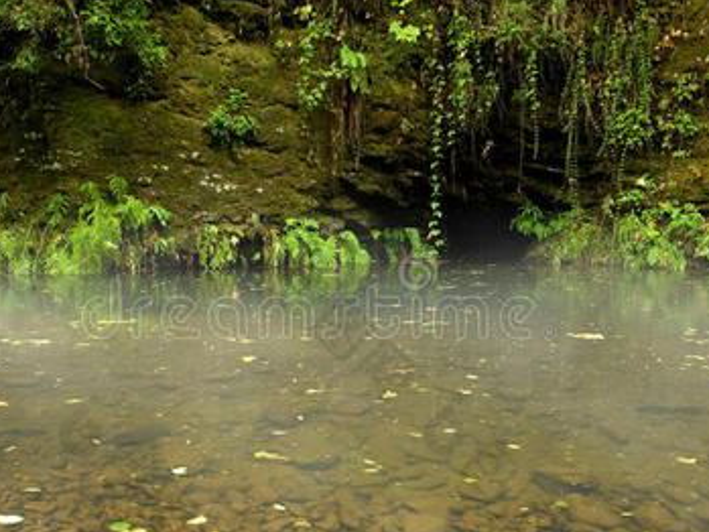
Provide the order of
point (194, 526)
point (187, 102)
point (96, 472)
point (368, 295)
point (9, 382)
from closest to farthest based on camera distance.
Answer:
point (194, 526)
point (96, 472)
point (9, 382)
point (368, 295)
point (187, 102)

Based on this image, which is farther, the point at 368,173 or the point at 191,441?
the point at 368,173

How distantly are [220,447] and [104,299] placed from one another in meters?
4.44

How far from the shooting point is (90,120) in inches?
365

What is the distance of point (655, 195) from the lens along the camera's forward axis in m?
10.3

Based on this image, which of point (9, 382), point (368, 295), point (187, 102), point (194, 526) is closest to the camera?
point (194, 526)

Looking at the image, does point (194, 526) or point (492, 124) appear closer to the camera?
point (194, 526)

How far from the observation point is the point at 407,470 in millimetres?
2591

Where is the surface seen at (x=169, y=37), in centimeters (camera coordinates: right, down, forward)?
(-275, -337, 982)

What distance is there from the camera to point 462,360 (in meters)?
4.33

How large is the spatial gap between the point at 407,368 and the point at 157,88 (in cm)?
714

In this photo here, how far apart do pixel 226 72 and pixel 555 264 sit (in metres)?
5.84

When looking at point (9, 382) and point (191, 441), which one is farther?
point (9, 382)

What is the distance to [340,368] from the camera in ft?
13.4

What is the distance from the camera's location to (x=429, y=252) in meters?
10.7

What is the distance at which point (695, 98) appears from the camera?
34.1ft

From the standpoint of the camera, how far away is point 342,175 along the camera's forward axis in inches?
398

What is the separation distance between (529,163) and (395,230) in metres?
2.44

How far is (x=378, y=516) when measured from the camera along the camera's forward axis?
2206mm

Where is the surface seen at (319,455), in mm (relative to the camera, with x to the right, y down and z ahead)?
(-146, 789, 2709)

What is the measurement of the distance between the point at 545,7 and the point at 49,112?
24.8 feet

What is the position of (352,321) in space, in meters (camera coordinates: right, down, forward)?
(-0.03, 0.48, 5.64)

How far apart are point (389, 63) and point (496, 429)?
8175 mm
